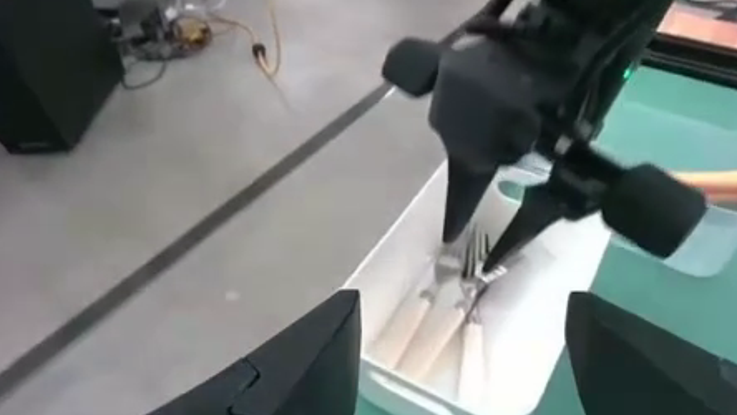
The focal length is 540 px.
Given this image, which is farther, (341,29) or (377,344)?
(341,29)

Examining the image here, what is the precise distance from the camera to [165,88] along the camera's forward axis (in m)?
2.374

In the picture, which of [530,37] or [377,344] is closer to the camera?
[530,37]

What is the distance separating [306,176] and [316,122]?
323 mm

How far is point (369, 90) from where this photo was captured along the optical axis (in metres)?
2.221

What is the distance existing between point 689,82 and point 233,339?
120.9 cm

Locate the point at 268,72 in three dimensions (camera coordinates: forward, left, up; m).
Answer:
(2.399, 0.431, 0.588)

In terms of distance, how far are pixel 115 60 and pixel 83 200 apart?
82.1cm

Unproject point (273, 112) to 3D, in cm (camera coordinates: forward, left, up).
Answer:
(217.7, 37.2, 37.7)

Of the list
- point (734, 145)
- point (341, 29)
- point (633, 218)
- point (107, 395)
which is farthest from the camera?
point (341, 29)

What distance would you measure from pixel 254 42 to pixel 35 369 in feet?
5.538

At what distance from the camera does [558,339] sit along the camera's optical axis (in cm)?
37.3

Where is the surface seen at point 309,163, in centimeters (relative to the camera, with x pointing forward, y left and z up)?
(192.0, 20.2, 15.4)

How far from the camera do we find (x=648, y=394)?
72 mm

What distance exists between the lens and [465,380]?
358 millimetres

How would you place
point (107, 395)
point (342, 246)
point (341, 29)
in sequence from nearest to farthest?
point (107, 395) < point (342, 246) < point (341, 29)

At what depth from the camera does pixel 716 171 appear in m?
0.475

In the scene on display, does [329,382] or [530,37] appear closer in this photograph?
[329,382]

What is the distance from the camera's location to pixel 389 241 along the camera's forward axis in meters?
0.364

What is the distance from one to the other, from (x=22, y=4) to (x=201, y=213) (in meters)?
0.938

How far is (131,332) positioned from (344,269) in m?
0.586

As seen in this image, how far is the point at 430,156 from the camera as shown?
188.6cm

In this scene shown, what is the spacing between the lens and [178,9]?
111.77 inches
